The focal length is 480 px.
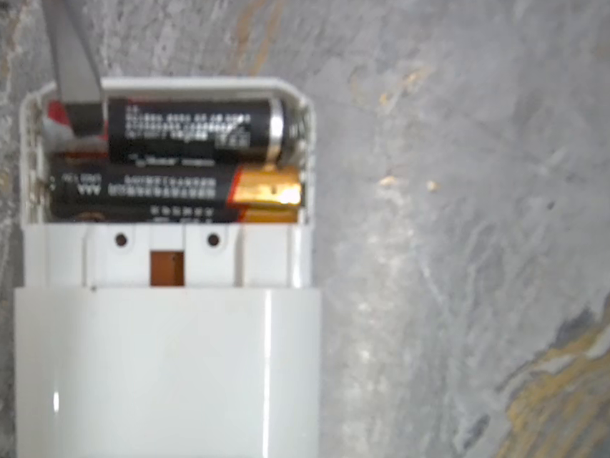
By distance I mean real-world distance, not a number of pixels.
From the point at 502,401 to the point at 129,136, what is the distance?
0.281 ft

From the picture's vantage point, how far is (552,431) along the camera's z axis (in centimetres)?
10.7

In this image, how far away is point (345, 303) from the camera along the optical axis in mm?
100

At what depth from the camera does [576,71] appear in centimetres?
11.6

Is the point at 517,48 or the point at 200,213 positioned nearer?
the point at 200,213

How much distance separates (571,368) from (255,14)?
8.9 centimetres

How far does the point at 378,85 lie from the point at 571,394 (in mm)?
67

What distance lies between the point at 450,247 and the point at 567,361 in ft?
0.10

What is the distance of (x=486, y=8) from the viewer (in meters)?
0.11

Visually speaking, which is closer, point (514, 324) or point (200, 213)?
point (200, 213)

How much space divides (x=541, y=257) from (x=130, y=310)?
80mm

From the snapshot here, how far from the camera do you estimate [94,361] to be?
0.07 metres

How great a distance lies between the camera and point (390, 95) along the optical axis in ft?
0.35

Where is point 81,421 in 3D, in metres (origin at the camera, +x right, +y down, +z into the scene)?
(-0.036, 0.029, 0.070)

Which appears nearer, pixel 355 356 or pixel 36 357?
pixel 36 357

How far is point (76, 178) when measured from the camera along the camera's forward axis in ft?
0.26

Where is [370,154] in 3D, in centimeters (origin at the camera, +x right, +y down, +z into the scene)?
(1.1, -1.3, 10.5)

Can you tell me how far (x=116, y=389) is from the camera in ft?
0.24

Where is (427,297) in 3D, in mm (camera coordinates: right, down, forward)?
(22, 13, 104)

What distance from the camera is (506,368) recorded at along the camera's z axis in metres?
0.11
